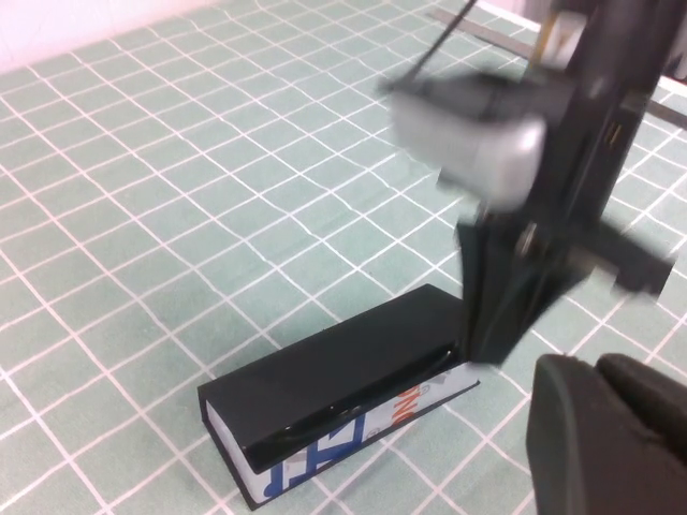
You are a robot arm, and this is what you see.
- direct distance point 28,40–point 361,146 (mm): 364
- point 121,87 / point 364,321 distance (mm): 405
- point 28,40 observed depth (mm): 670
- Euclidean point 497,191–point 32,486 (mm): 299
